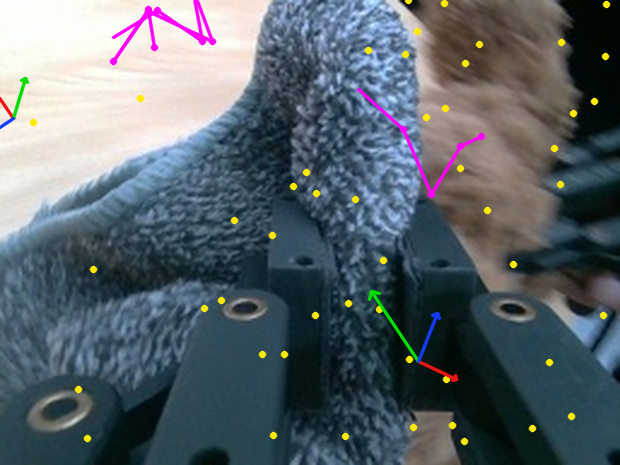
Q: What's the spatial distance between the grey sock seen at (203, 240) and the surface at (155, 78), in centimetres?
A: Best guess: 23.9 cm.
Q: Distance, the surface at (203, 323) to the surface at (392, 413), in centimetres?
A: Roughly 3.9 cm.
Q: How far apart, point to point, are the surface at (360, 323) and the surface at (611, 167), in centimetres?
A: approx 20.0 cm
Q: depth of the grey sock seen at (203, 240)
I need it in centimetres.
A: It's 11.6 cm away.
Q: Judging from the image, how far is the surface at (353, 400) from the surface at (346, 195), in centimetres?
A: That's roughly 3.6 cm.
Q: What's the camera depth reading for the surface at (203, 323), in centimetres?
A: Depth: 7.2 cm.
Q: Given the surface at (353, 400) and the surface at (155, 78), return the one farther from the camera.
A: The surface at (155, 78) is the more distant one.
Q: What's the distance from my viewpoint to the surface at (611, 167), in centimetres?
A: It's roughly 23.6 cm from the lens.
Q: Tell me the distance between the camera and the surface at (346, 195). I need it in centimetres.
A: I'd estimate 9.2 cm.
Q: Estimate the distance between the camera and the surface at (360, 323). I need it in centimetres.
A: 9.0 cm from the camera.
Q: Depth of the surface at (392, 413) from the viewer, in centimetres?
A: I'd say 9.0 cm.
